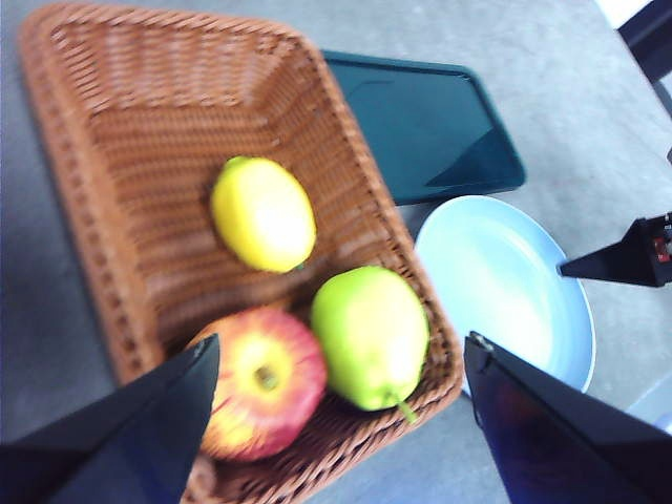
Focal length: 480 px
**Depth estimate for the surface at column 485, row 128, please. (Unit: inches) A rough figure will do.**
Maybe 21 in.

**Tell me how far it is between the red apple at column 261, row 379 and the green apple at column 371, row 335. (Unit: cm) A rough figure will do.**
Close to 7 cm.

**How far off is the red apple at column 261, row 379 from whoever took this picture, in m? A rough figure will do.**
Close to 0.23 m.

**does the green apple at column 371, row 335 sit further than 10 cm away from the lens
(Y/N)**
Y.

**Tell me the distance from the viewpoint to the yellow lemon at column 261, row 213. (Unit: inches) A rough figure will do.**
11 in.

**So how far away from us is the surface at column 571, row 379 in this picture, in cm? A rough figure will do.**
About 42 cm.

